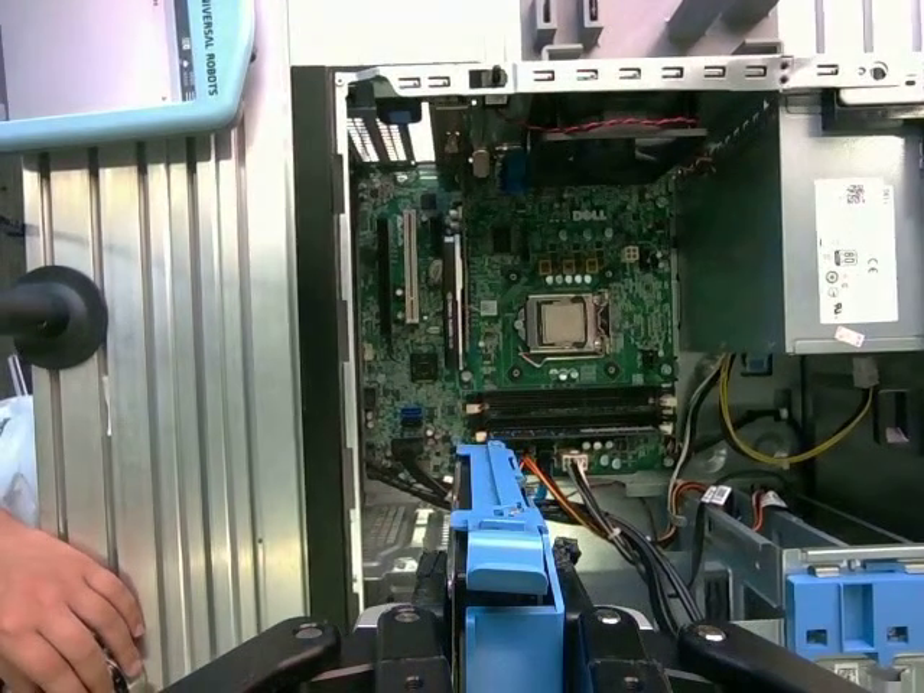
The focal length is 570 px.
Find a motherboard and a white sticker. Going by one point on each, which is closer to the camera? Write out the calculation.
Motherboard: pixel (517, 311), depth ~ 44.3 cm
White sticker: pixel (855, 208), depth ~ 30.5 cm
Compare the depths: 30.5 < 44.3
Closer to the camera: white sticker
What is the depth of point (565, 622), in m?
0.121
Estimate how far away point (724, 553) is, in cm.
36.8
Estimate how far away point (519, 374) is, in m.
0.442
